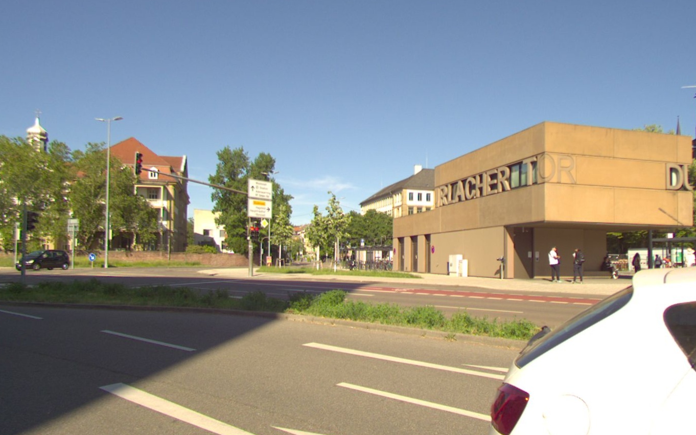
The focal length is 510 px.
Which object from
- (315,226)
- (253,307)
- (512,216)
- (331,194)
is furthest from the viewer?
(315,226)

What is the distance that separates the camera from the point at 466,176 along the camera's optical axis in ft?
104

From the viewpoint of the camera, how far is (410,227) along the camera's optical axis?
40.8 m

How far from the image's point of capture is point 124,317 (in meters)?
11.4

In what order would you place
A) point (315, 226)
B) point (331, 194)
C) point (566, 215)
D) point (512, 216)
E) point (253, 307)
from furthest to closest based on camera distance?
point (315, 226), point (331, 194), point (512, 216), point (566, 215), point (253, 307)

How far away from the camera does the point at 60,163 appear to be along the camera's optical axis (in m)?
81.6

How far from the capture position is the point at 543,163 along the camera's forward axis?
2404cm

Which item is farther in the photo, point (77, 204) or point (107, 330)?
point (77, 204)

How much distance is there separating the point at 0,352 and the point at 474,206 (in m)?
26.4

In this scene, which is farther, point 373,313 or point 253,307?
point 253,307

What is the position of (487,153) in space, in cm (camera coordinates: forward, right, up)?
(2922, 809, 361)

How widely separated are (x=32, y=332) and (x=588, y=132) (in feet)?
78.7

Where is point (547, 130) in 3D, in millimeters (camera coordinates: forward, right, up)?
(24171, 9556, 4042)

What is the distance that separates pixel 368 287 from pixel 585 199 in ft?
38.1

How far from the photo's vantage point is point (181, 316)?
1149cm

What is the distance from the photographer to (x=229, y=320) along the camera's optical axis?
10699mm

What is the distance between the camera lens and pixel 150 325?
10.1 m

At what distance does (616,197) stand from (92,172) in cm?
7472

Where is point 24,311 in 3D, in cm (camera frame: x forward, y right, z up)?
(1317, -815, -231)

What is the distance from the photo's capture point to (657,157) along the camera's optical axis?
25.7 metres

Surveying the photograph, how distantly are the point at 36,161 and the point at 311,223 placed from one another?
184 feet

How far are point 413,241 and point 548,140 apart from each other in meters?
18.3

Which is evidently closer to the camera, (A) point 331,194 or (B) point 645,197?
(B) point 645,197
